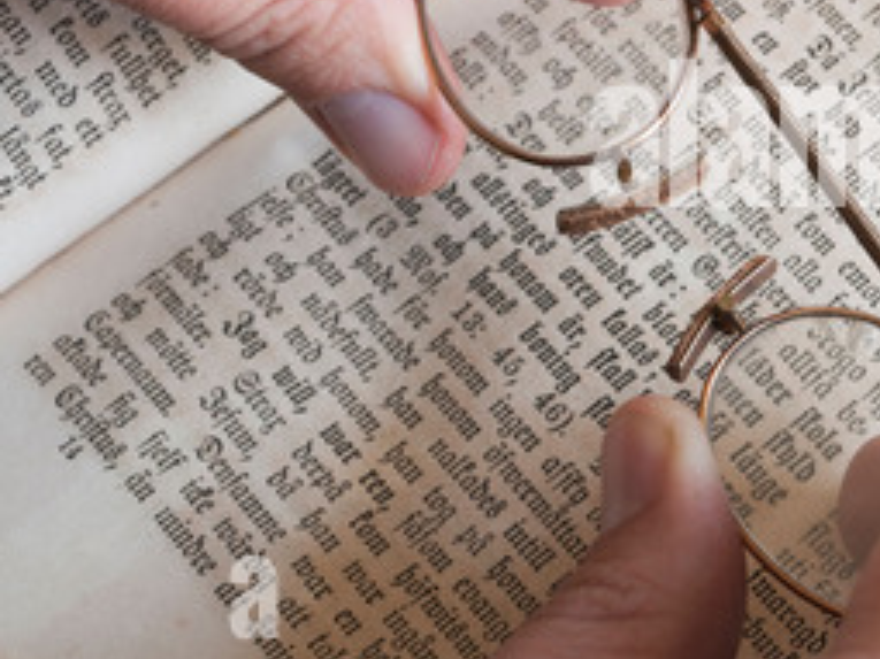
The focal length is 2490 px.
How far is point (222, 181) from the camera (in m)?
0.337
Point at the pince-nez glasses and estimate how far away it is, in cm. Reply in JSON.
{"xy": [598, 94], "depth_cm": 34.2}
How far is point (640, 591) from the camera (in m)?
0.290
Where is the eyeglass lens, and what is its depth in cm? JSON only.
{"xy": [553, 18], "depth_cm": 34.5}
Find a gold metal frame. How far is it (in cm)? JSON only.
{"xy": [671, 184], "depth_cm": 33.4}
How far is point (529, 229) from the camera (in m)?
0.336
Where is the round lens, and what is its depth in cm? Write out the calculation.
Location: (816, 436)
Edge pixels: (785, 581), (847, 312)
Apparent size = sqrt((847 - 785)^2 + (581 - 312)^2) = 276 px
True size ≈ 3.6 cm
Distance = focal length * true size / apparent size = 2490 * 3.6 / 276 = 32.5 cm
